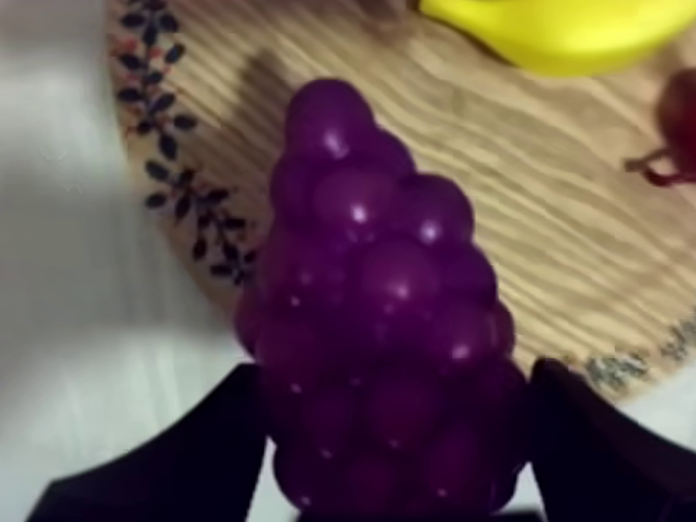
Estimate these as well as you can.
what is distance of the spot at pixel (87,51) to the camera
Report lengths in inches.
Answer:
I'd say 7.1 in.
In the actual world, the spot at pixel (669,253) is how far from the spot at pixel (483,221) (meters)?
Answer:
Roughly 0.091 m in a straight line.
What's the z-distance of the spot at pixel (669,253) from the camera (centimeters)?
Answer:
Estimated at 22.0 cm.
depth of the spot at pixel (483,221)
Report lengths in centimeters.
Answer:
The camera is 21.1 cm from the spot at pixel (483,221).
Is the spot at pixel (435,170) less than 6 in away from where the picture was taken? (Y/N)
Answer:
N
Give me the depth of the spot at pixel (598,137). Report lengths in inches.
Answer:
It's roughly 7.9 in from the lens.
